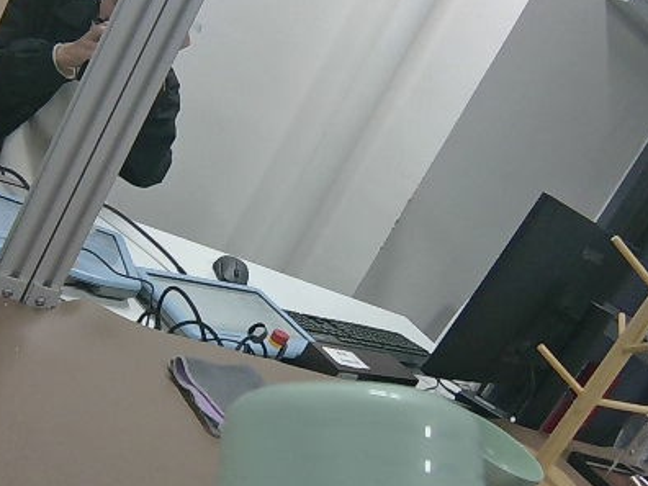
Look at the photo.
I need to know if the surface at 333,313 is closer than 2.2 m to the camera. yep
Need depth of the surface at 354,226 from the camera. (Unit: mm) approx. 2734 mm
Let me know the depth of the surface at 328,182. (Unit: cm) approx. 285.7 cm
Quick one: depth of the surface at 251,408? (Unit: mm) approx. 147 mm
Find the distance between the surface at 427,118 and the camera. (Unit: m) approx. 2.604 m
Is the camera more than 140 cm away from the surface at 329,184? yep
